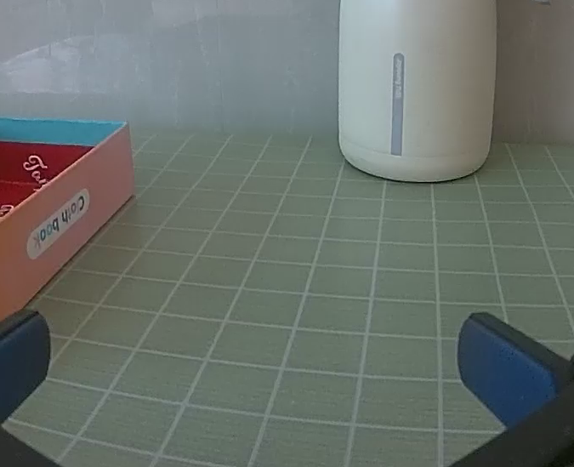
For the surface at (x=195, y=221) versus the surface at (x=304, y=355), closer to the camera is the surface at (x=304, y=355).
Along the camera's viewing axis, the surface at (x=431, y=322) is 323 millimeters out.
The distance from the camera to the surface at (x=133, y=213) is 452 millimeters.
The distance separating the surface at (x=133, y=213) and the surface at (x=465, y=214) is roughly 238 millimeters.
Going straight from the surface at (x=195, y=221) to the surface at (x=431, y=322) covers 189 millimeters.
